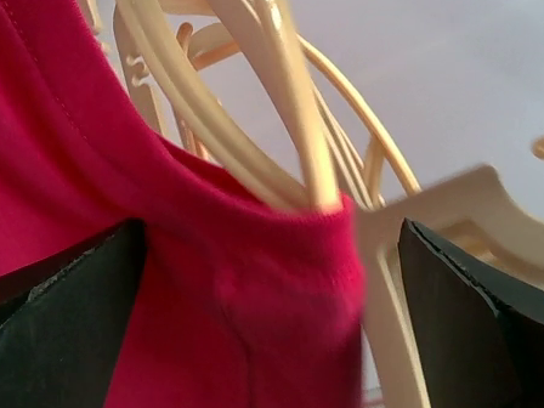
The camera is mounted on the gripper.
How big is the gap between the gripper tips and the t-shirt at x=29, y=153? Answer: 0.073 metres
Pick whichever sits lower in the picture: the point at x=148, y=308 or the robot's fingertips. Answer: the point at x=148, y=308
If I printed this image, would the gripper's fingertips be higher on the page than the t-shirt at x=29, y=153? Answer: no
